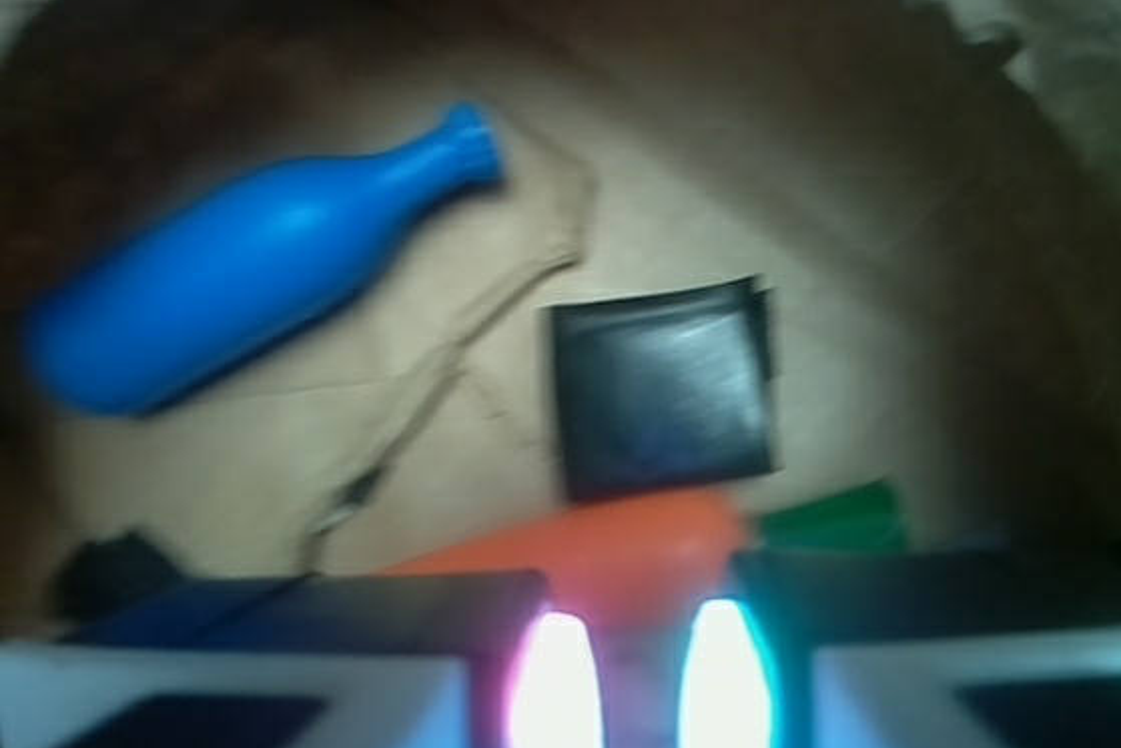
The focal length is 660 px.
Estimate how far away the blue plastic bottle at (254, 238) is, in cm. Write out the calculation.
Real size ≈ 3.4 cm
Opposite edges: (225, 187), (303, 323)
Size in the image = √((303 − 225)² + (323 − 187)²) = 157 px
Depth = focal length × real size / size in the image = 660 × 3.4 / 157 = 14.3 cm
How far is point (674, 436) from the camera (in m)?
0.147
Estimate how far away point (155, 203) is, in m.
0.160
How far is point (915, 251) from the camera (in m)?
0.148
